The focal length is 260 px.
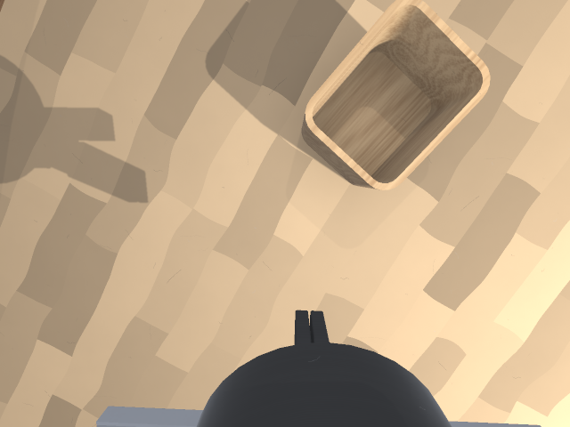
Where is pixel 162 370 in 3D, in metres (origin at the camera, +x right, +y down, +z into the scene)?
(-0.115, 0.147, 0.247)

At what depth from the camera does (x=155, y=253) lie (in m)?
0.230

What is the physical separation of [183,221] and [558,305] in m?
0.333

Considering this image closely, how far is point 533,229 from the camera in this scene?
0.219 m

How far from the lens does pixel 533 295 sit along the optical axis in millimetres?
227

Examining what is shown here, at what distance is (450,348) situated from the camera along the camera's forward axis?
236 mm

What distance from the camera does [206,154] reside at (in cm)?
21.7

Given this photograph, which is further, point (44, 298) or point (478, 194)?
point (44, 298)

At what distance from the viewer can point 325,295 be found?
23.2 centimetres

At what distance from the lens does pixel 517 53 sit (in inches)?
7.88

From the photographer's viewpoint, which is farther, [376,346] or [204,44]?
[376,346]

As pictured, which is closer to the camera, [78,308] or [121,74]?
[121,74]

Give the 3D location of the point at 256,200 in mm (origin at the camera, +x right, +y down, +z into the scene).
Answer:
(-24, -11, 222)

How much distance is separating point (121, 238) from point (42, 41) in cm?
16.7

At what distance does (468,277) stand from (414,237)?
2.34 inches

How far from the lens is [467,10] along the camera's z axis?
7.75 inches

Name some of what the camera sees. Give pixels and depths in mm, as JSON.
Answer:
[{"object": "bin", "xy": [394, 97], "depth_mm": 204}]

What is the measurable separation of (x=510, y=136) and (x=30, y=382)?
0.480 metres
